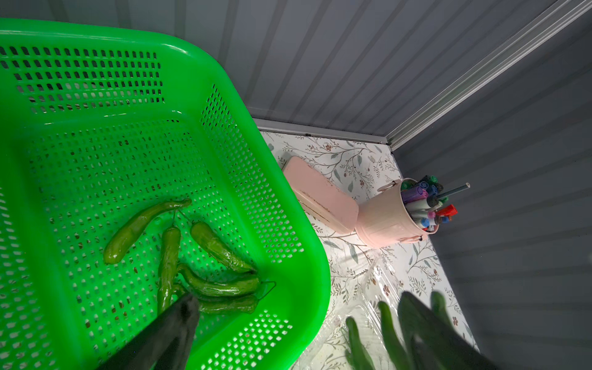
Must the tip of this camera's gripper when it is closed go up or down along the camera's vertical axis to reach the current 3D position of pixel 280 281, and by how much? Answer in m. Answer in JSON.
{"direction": "down", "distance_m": 0.071}

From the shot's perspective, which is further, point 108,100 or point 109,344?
point 108,100

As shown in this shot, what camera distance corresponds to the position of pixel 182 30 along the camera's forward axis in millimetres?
264

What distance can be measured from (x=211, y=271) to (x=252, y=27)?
0.31 metres

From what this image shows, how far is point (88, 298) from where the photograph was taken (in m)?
0.20

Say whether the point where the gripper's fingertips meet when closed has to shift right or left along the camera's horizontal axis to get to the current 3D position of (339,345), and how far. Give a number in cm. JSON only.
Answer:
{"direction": "right", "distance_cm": 6.6}

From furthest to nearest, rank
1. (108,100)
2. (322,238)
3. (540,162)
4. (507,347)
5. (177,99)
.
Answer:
(507,347) > (540,162) > (322,238) > (177,99) > (108,100)

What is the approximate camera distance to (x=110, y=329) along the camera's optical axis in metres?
0.20

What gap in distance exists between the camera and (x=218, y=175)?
0.32 m

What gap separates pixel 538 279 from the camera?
1.355 feet

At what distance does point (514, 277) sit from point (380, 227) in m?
0.35

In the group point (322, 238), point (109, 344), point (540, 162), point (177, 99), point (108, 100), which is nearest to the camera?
point (109, 344)

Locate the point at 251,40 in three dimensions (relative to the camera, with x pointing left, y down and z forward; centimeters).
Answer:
(6.3, -19.4, 29.7)

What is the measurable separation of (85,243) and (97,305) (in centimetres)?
6.2

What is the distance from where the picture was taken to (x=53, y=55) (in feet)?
0.68

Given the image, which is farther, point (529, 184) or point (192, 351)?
point (529, 184)

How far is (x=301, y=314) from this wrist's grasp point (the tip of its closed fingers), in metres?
0.15

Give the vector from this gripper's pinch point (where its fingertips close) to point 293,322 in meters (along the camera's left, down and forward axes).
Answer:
(0.002, 0.085, 0.121)

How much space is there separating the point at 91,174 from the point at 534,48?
773mm

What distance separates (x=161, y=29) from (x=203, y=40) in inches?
1.93

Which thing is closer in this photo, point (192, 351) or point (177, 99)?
point (192, 351)

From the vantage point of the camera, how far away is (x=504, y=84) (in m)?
0.45

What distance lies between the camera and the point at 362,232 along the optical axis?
40.0cm

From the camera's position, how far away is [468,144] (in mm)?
506

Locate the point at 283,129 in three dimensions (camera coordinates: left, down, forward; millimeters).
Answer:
(25, -113, 452)

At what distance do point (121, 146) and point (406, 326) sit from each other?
1.139ft

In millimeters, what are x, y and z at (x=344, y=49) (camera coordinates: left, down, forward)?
(-84, -213, 349)
